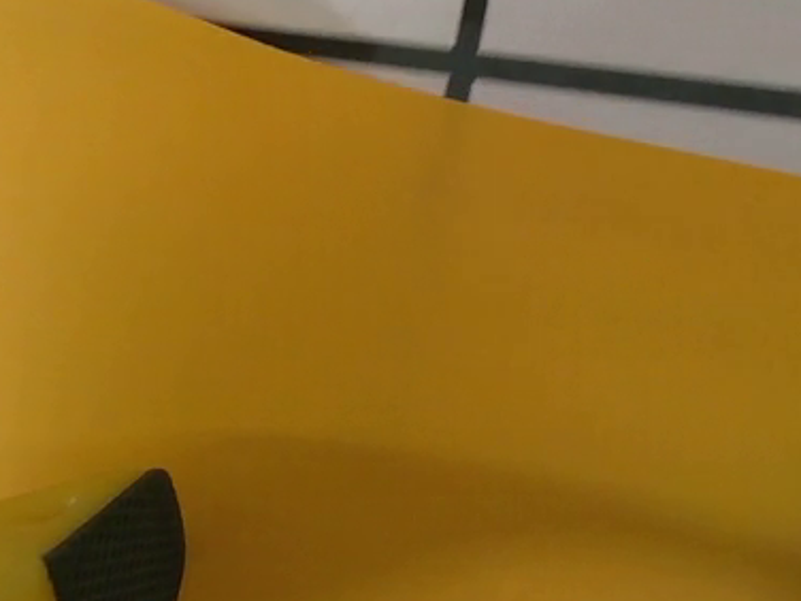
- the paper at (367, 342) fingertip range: 36 mm.
